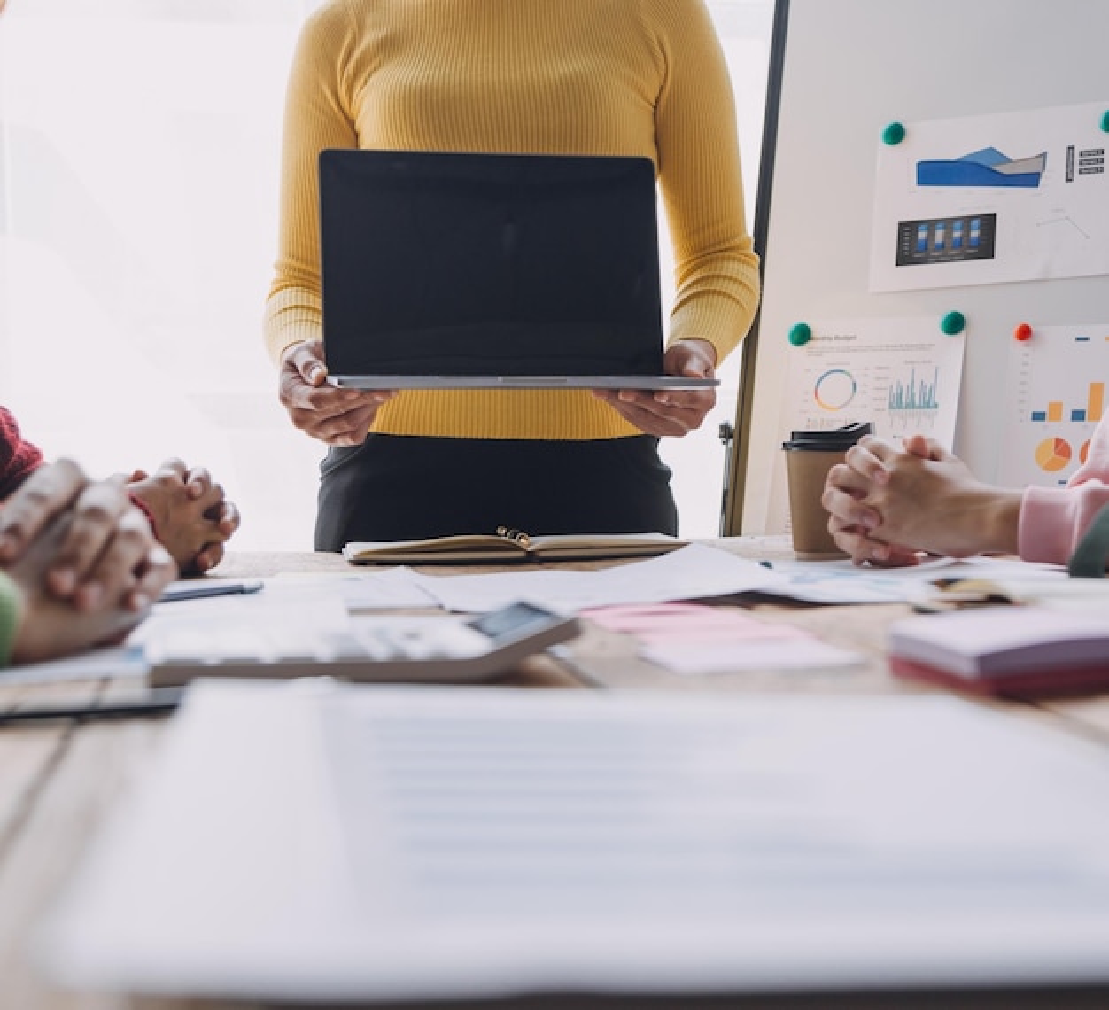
**Question:** Give your best guess for how wide the pen seen at column 206, row 589 is.
**Answer:** 0.01 m

**Question:** Tell me how far into the scene the takeaway coffee cup seen at column 812, row 484 sits, measured from the camera.
**Answer:** 1.36 m

**Question:** Need depth of the document on table seen at column 606, row 583 from the camera.
**Answer:** 1.16 m

**Question:** Give me the longest visible dimension of the takeaway coffee cup seen at column 812, row 484.
**Answer:** 0.10 m

**Question:** From end to end, how long is the calculator seen at column 358, row 647?
**Answer:** 0.22 m

**Question:** The laptop seen at column 489, row 271, length end to end?
**Answer:** 0.27 m

